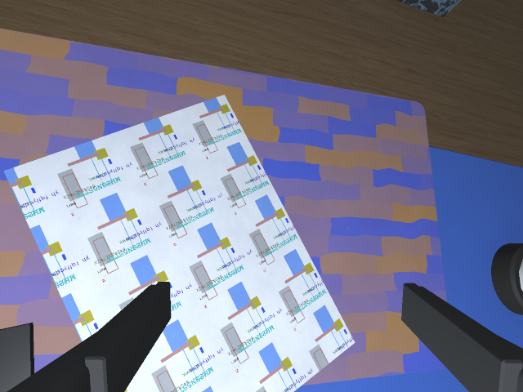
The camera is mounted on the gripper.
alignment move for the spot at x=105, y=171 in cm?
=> In the wrist camera view, aligning the jaws with the spot at x=105, y=171 takes a move of 15.7 cm left and 5.5 cm up.
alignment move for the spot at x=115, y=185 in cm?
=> In the wrist camera view, aligning the jaws with the spot at x=115, y=185 takes a move of 14.7 cm left and 4.2 cm up.
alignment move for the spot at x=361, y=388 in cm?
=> In the wrist camera view, aligning the jaws with the spot at x=361, y=388 takes a move of 9.0 cm right and 16.3 cm down.
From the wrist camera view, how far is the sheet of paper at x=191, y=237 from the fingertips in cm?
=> The Euclidean distance from the gripper fingertips to the sheet of paper is 15.1 cm.
